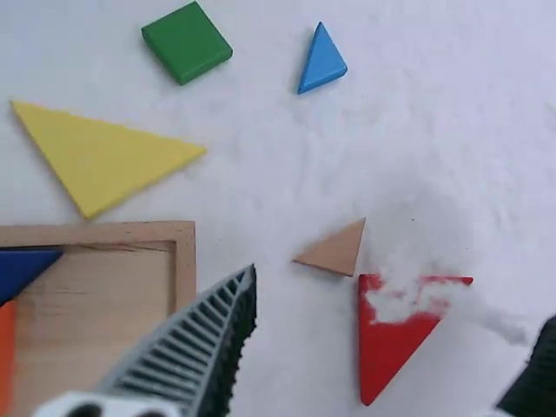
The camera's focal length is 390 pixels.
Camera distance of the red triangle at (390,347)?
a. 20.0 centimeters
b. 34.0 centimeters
a
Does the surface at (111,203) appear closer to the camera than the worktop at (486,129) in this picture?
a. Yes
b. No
a
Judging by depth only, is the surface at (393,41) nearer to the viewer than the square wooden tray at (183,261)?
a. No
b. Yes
a
